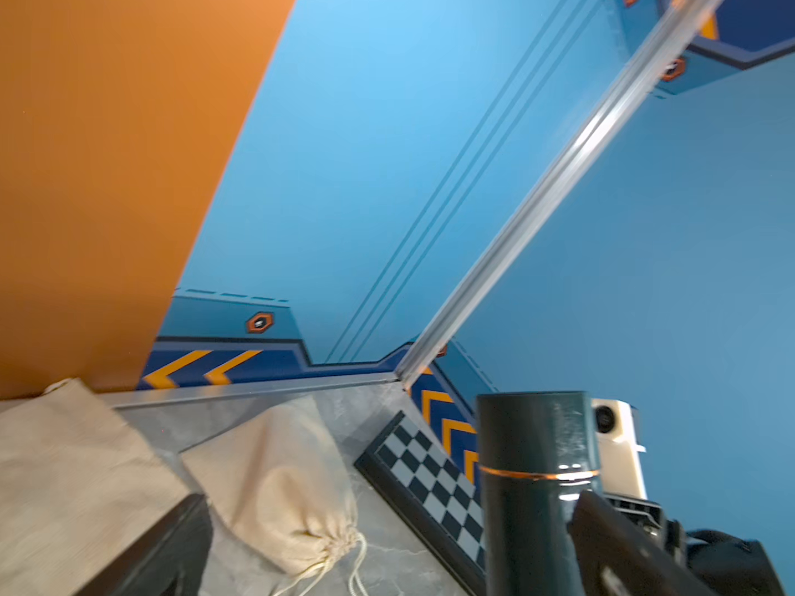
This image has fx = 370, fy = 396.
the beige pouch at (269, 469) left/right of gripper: left
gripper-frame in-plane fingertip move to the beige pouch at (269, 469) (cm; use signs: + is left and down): [+15, +28]
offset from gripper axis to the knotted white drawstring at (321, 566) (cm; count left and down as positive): [+8, +35]
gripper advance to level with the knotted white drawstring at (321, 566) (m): 0.19
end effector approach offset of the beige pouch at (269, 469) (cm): 25
